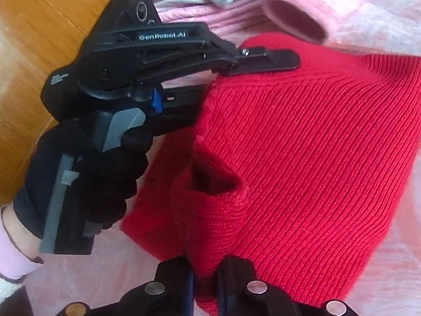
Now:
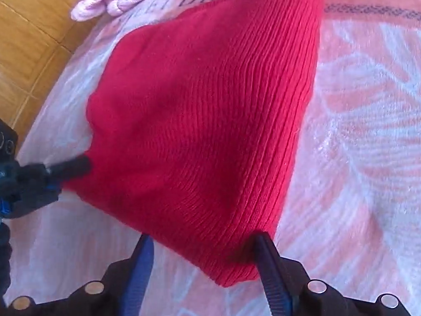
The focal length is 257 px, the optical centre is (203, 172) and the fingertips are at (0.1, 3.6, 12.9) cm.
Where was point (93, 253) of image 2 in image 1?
[125, 281]
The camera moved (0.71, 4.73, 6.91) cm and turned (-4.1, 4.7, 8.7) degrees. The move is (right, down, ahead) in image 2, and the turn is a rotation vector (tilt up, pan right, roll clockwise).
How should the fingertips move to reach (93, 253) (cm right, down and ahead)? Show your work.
In image 1: (125, 281)
Lens distortion: too large to triangulate
Depth by eye: about 22.1 cm
Right of the camera: about -10.6 cm
Down from the camera: about 7.8 cm
From the fingertips = (right, down, depth) - fingertips = (-10.6, 7.8, 22.1) - (0.1, 3.6, 12.9) = (-10.7, 4.2, 9.2) cm
Would closing now pinch that exact spot? no
